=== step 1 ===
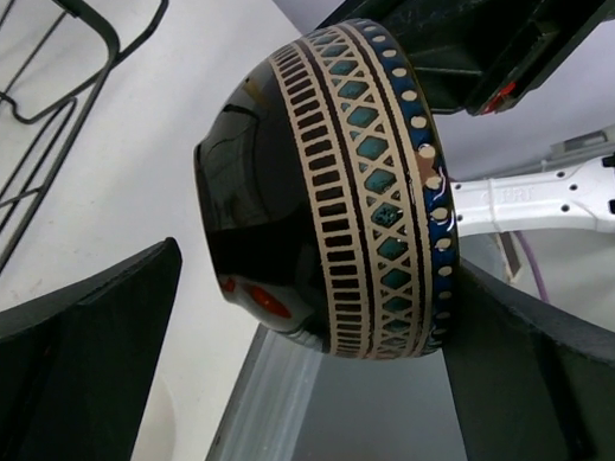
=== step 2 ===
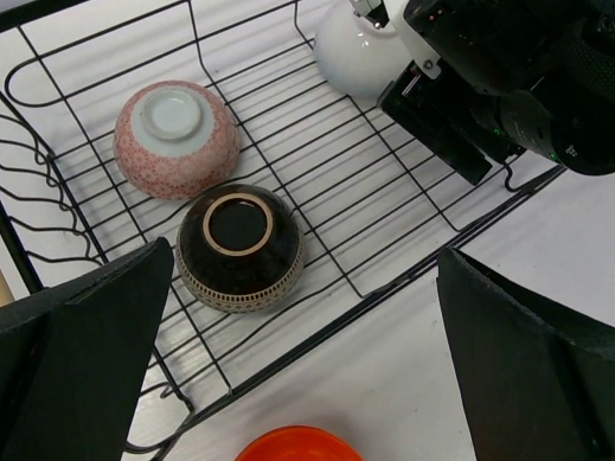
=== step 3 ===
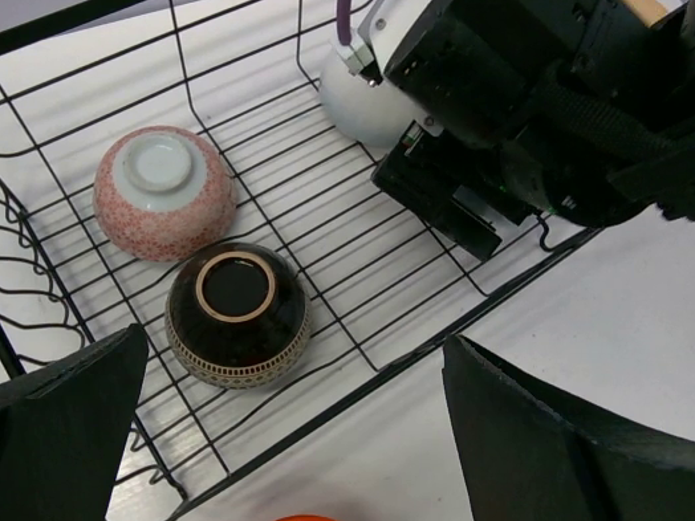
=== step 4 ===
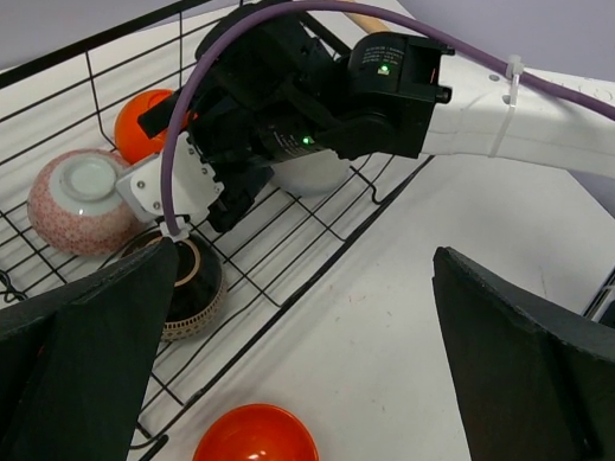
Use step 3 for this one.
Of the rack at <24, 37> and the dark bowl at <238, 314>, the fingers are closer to the dark bowl.
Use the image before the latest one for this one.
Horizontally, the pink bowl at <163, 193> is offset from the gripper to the left.
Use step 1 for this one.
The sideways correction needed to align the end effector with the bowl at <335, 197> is 0.9 cm to the right.
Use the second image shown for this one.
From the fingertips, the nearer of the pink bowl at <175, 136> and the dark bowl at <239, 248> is the dark bowl.
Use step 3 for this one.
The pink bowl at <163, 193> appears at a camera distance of 38.5 cm.
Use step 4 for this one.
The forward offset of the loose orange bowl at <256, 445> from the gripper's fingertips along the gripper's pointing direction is 1.4 cm.
